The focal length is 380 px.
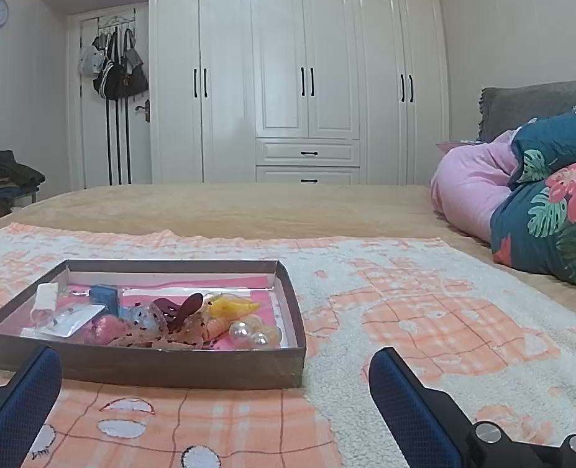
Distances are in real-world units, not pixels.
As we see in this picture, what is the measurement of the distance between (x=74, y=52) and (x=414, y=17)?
3.05m

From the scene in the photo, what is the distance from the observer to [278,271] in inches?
19.48

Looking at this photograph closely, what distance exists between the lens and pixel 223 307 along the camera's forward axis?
368 millimetres

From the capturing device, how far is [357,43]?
8.694ft

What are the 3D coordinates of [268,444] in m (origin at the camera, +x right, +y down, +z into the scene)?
(-0.008, 0.138, 0.224)

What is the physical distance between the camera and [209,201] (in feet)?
4.22

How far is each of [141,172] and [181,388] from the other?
127.12 inches

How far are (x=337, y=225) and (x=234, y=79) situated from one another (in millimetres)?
2110

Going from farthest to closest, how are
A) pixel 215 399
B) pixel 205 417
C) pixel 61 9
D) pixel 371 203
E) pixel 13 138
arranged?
pixel 61 9, pixel 13 138, pixel 371 203, pixel 215 399, pixel 205 417

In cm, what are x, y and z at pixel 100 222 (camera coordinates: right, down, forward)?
(-46.2, -3.0, 86.5)

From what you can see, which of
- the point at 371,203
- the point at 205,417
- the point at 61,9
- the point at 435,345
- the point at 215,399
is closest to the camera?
the point at 205,417

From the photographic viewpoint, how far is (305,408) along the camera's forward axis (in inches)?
10.45

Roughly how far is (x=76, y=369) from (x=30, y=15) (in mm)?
3251

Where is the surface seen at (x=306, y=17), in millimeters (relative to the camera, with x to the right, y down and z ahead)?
(208, -1634, 2578)

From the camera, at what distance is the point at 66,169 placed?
3.10m

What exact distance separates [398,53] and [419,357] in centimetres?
290.1

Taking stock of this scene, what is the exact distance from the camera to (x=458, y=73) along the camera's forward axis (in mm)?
2585

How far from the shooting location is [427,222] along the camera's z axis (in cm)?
102.3

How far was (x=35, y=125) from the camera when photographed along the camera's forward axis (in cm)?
250.4

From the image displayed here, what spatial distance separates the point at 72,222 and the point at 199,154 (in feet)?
6.47

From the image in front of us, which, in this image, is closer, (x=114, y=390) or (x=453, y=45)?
(x=114, y=390)

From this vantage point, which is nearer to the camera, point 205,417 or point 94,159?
point 205,417

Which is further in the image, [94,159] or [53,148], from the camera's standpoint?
[94,159]
